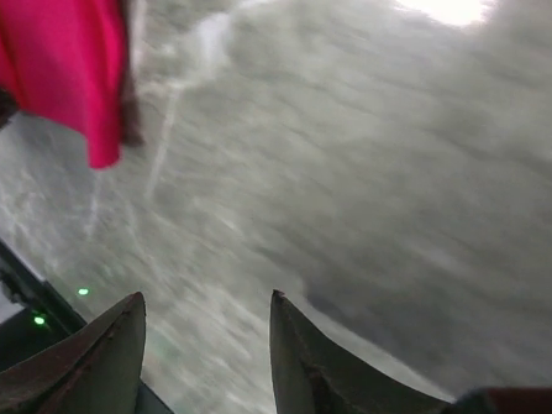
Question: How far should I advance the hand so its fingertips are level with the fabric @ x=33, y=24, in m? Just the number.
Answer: 0.097

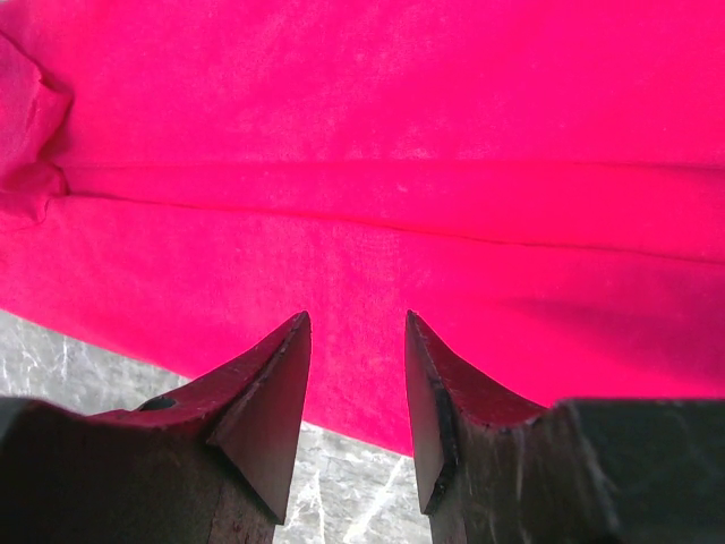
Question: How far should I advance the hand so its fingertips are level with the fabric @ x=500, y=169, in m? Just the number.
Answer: 0.054

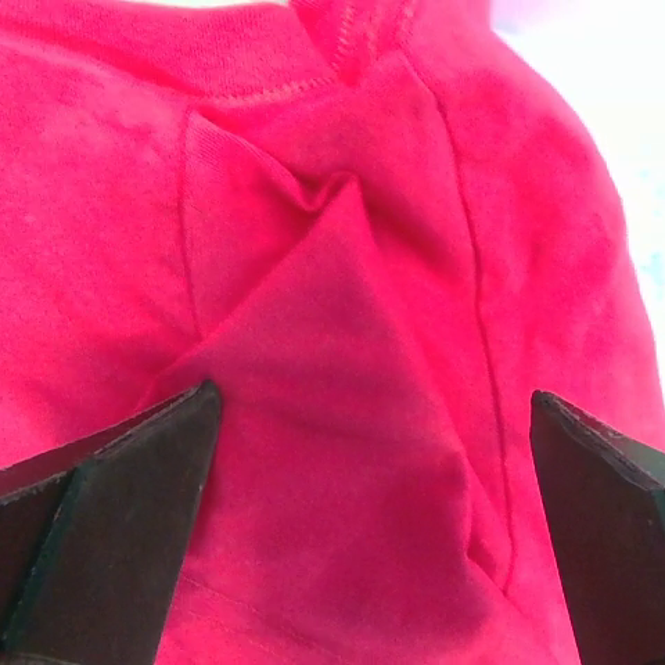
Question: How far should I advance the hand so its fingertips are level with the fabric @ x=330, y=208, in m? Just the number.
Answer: 0.037

